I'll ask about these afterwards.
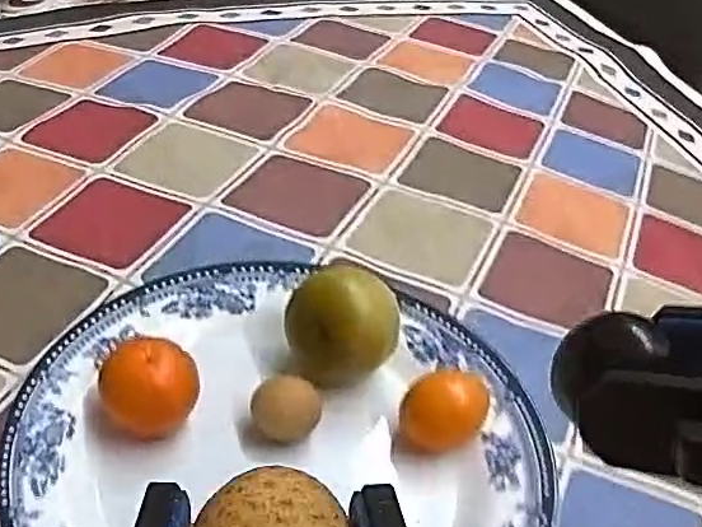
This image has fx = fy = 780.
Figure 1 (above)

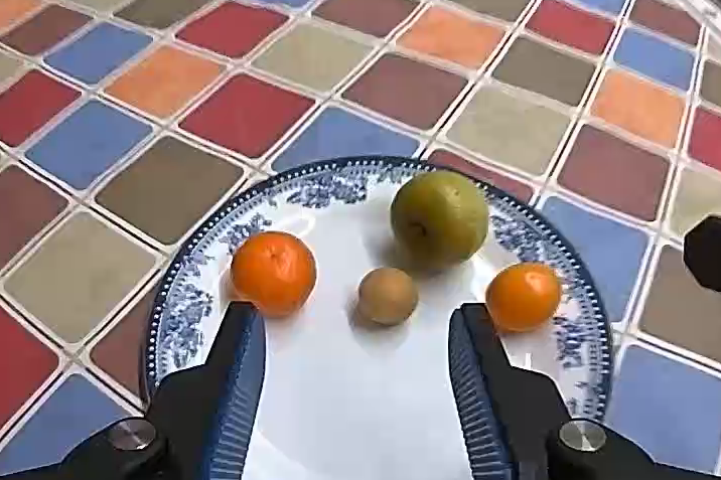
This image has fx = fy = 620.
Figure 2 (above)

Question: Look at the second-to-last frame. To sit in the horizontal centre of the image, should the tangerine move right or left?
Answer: right

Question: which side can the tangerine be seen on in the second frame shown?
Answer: right

